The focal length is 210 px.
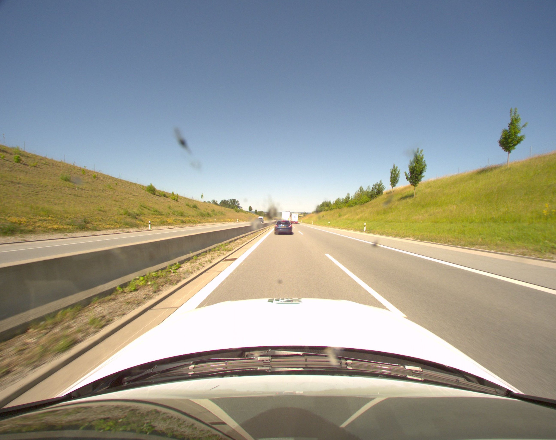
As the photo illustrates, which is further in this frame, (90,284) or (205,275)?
(205,275)

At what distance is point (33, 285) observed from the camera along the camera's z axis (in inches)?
114

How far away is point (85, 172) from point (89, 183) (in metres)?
8.30

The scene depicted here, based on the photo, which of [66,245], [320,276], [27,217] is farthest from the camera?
[27,217]

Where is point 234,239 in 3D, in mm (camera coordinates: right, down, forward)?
(-3127, 1364, 13777)

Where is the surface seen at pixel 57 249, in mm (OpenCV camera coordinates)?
(-10610, 1442, 9841)

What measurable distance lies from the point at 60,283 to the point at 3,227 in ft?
60.4

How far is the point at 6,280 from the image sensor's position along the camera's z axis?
2628 millimetres

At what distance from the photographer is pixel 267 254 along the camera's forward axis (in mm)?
9153

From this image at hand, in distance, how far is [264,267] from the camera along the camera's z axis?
6680mm

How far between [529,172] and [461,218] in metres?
10.0

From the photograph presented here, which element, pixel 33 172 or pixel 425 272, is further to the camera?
pixel 33 172

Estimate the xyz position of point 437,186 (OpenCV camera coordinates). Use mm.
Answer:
(24162, -4957, 32351)

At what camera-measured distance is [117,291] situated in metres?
4.03

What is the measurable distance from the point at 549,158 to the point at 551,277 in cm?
2448

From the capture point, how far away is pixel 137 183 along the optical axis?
170ft

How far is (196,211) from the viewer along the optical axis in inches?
2201

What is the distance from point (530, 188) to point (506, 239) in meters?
8.47

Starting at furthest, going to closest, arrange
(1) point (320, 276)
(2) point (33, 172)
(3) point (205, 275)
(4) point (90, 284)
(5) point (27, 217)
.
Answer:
(2) point (33, 172)
(5) point (27, 217)
(3) point (205, 275)
(1) point (320, 276)
(4) point (90, 284)

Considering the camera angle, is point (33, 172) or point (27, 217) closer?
point (27, 217)

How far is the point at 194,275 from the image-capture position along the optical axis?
584 cm

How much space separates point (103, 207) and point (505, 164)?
1942 inches

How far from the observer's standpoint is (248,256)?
342 inches
